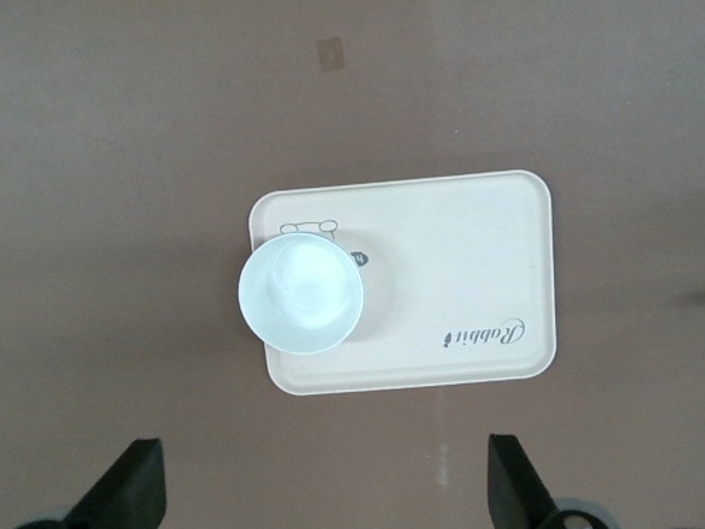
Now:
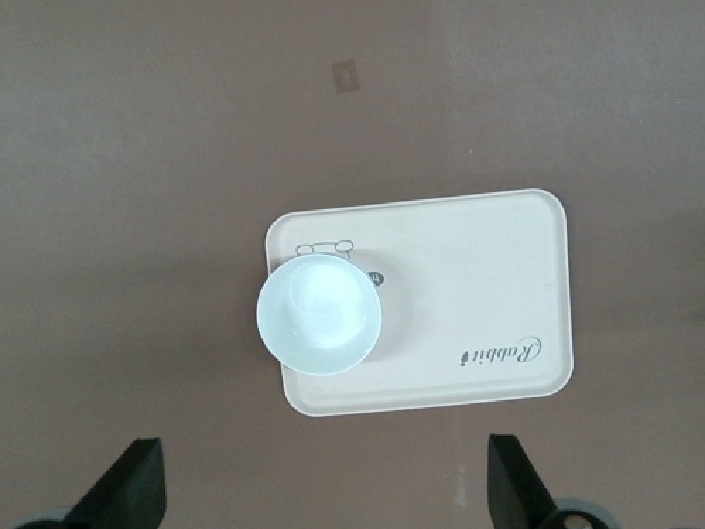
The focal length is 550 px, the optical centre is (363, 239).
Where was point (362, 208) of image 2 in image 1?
[346, 188]
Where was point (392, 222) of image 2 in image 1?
[376, 202]
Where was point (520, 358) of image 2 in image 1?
[503, 340]
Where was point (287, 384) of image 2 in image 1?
[271, 363]
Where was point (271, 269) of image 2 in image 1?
[255, 248]
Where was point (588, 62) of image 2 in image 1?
[576, 42]
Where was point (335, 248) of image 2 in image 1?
[319, 227]
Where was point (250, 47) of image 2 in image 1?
[234, 23]
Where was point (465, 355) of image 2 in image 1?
[448, 336]
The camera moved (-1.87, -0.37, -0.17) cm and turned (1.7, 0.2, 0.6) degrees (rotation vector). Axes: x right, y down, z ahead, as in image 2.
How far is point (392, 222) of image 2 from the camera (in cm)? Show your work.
Same point in image 1: (376, 202)
Lens distortion: small
Without the rotation = (376, 202) rotated by (-1.7, -0.2, -0.6) degrees = (374, 218)
Disparity in x = 374 − 392 = -18 px
Pixels from centre = 374 − 363 = 11 px
Depth = (focal length × move right − pixels from centre × move ahead) / disparity = (550 × (-1.87) − 11 × (-0.17)) / (-18) = (-1028.5 − (-1.87)) / (-18) = -1026.63 / (-18) = 57.0 cm
